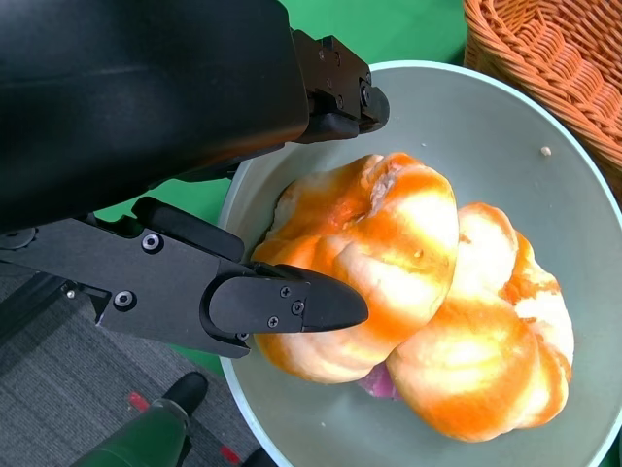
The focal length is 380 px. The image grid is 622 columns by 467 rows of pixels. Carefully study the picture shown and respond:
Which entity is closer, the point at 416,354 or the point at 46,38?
the point at 46,38

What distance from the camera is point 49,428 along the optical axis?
67.6 cm

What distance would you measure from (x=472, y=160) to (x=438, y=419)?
0.135 metres

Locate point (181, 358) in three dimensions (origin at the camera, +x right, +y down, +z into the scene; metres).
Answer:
(-0.267, 0.244, 0.741)

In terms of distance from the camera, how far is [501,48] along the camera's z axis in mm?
209

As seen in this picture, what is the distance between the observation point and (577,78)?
0.308m

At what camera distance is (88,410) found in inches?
27.27

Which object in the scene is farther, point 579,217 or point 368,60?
point 368,60

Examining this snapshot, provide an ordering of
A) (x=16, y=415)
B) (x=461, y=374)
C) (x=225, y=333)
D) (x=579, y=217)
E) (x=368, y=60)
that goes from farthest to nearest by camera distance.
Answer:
(x=16, y=415), (x=368, y=60), (x=579, y=217), (x=461, y=374), (x=225, y=333)

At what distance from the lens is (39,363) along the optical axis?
69.3 centimetres

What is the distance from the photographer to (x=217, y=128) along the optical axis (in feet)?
0.250

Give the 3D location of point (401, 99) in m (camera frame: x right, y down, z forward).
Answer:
(0.042, -0.066, 0.187)

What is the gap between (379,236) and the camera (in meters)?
0.134

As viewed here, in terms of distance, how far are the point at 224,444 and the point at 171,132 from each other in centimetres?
78.5

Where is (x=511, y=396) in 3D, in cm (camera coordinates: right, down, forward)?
(7.0, 5.8, 13.5)

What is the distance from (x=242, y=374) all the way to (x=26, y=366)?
752mm

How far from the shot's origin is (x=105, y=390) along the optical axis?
704 mm

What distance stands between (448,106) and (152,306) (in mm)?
168

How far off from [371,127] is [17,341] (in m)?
0.817

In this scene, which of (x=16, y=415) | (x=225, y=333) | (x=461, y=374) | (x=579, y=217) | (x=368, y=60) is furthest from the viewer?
(x=16, y=415)

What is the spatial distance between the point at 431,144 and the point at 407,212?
0.296 ft

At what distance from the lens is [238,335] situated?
109mm

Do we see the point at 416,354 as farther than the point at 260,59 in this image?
Yes
